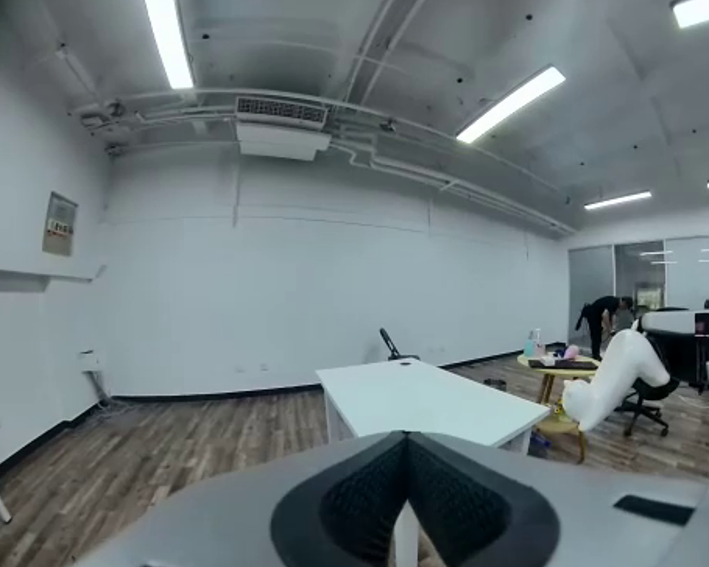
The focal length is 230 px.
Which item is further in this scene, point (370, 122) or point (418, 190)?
point (418, 190)

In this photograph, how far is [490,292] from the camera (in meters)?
3.829

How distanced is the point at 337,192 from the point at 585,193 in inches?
212.10

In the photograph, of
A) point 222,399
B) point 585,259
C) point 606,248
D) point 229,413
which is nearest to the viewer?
point 229,413

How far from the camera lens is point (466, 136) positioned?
84.67 inches

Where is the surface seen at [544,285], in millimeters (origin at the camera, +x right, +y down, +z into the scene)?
(4308, -68, 4323)

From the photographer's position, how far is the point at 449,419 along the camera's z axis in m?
0.628

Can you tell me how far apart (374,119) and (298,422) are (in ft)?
11.805

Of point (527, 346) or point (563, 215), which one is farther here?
point (563, 215)

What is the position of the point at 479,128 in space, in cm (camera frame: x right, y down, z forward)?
(115.6, -161.5, 198.1)

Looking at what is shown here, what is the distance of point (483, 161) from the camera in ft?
10.854

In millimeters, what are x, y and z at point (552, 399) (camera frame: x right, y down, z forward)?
(2264, 1328, 1913)

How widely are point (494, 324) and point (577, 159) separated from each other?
11.761ft

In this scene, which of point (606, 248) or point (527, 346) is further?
point (606, 248)

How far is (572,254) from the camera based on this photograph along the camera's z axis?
13.890 ft

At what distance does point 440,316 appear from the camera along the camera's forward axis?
3.514 metres

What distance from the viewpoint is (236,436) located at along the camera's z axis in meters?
1.833

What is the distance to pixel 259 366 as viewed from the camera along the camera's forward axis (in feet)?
9.213

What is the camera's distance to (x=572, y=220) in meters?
4.229

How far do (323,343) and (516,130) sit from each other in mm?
4329

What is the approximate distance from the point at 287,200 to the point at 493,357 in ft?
14.090

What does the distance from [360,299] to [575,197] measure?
548.2 centimetres

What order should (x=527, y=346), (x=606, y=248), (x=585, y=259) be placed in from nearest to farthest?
(x=527, y=346), (x=606, y=248), (x=585, y=259)
